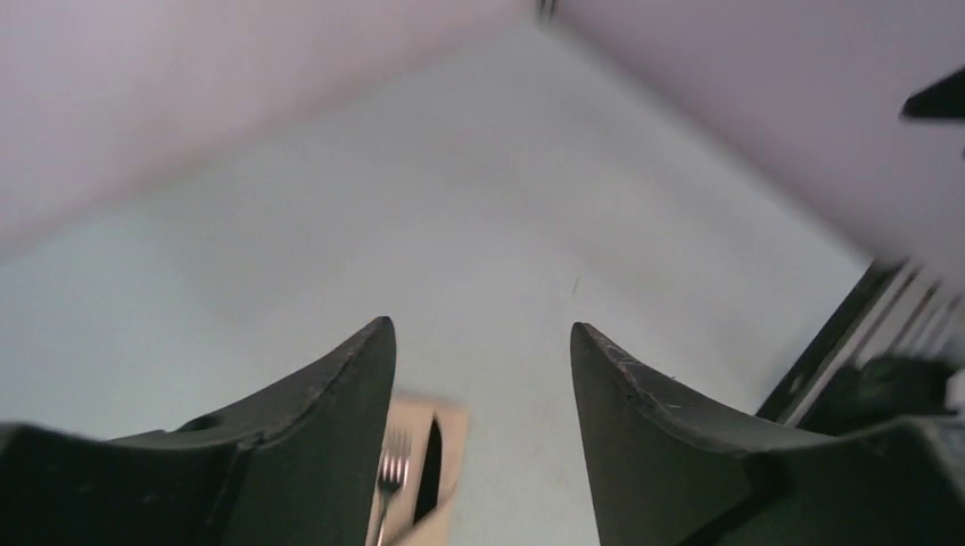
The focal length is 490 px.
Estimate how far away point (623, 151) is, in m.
0.77
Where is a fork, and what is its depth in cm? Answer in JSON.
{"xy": [393, 461], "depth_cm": 48.7}
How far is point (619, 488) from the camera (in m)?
0.09
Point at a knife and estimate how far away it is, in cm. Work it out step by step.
Position in the image: (427, 499)
Endpoints: (424, 516), (440, 429)
Apparent span = sqrt((440 - 424)**2 + (516 - 429)**2) = 88 px
Real span ~ 8.2 cm
Distance from the camera = focal length * real span / apparent span = 490 * 8.2 / 88 = 45.7 cm
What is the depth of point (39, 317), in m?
0.53
